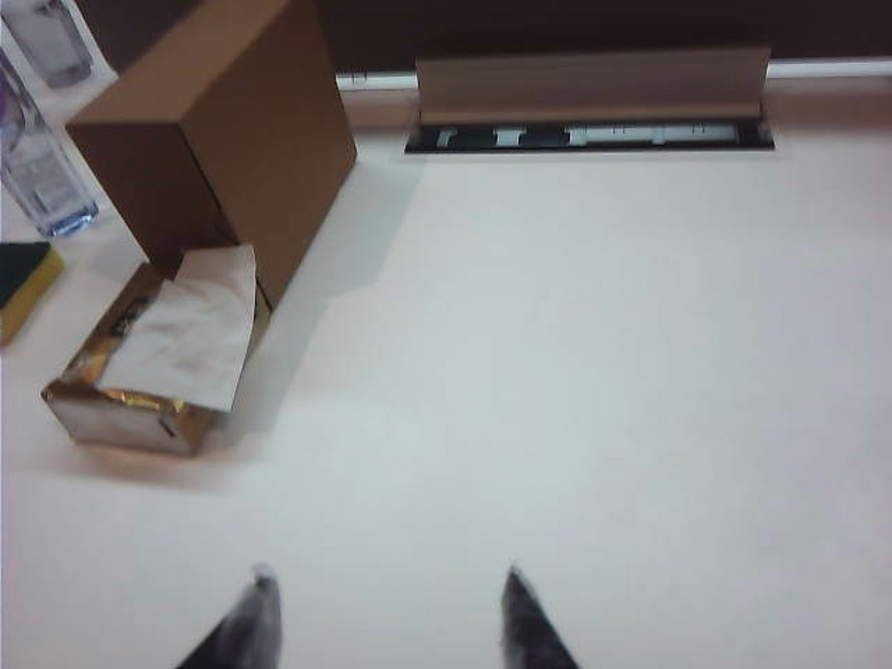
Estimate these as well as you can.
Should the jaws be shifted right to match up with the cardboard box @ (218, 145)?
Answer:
no
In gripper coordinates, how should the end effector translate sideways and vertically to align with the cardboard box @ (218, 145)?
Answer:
16.6 centimetres left, 4.1 centimetres down
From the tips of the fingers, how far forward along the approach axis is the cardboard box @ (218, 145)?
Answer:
38.8 centimetres
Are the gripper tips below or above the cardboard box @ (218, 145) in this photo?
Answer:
below
